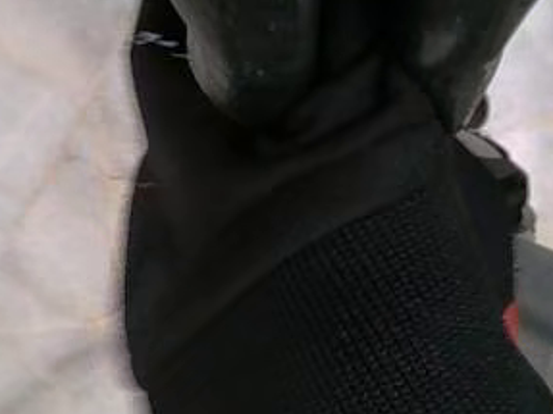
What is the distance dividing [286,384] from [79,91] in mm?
815

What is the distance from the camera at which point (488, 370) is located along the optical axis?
0.082m

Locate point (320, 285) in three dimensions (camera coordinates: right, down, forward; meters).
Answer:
(0.005, 0.008, 0.079)

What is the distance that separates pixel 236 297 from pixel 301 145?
0.060 ft

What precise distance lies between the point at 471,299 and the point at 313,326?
0.057ft

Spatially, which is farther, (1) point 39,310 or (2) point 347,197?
(1) point 39,310

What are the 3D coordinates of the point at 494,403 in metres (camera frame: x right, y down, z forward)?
(0.023, 0.021, 0.082)

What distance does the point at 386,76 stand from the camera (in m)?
0.077

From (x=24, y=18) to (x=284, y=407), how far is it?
0.812m

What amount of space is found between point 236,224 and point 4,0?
80.4 cm

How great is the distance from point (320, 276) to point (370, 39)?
0.024 m

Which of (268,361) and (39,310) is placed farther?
(39,310)

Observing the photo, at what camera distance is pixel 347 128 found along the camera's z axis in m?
0.077

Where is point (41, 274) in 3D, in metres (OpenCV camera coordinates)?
(-0.283, 0.082, 0.927)

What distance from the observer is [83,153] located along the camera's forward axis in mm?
881

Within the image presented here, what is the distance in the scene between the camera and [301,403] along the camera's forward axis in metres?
0.079

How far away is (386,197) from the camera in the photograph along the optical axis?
7.7 cm

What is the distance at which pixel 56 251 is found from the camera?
922 millimetres

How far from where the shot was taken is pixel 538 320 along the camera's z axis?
0.366 metres

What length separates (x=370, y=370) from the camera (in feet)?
0.254
